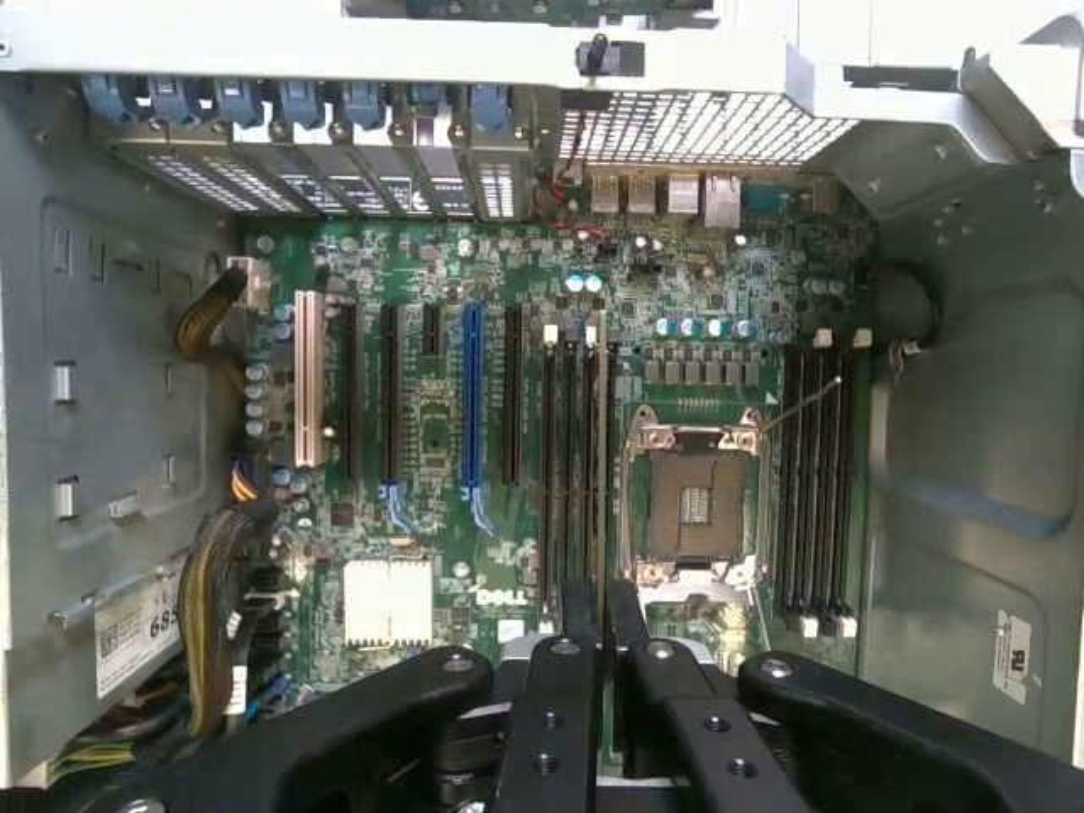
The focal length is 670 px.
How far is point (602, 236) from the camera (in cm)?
33.7
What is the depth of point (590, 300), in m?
0.341
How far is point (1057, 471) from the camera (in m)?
0.231
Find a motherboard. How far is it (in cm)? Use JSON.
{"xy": [495, 414], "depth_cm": 34.2}
